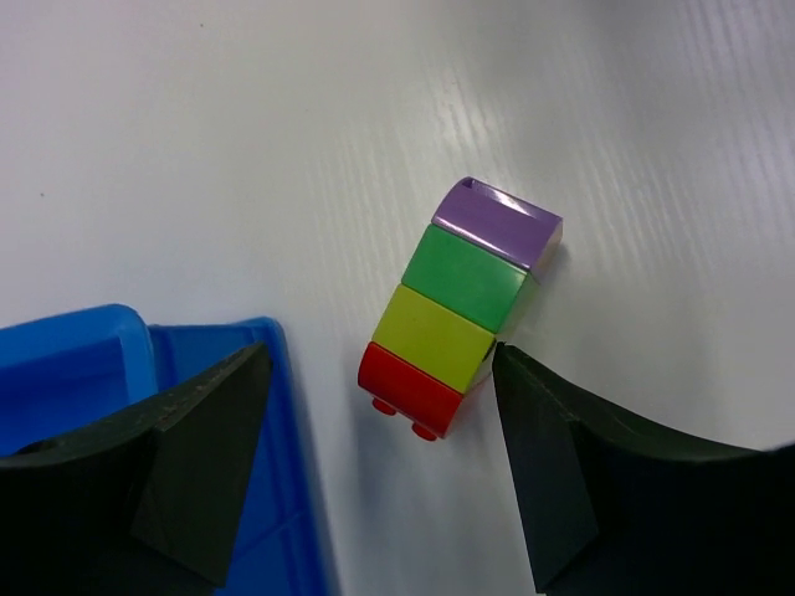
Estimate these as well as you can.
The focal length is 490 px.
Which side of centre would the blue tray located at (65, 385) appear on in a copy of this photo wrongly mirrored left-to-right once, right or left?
right
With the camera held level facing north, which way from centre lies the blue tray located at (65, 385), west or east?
west
